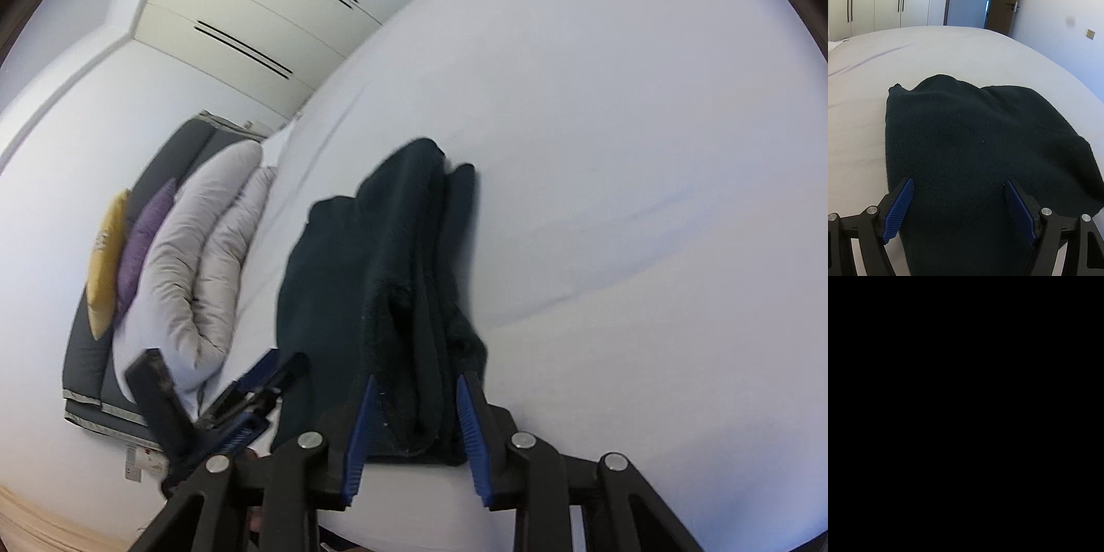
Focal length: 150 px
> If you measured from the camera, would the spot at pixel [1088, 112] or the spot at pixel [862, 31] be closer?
spot at pixel [1088, 112]
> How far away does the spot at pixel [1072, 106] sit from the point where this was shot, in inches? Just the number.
12.0
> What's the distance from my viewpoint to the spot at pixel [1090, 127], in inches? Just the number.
10.1
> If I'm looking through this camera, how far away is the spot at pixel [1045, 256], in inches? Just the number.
1.7
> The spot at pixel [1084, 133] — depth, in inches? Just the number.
9.6
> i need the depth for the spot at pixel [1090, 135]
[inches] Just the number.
9.4
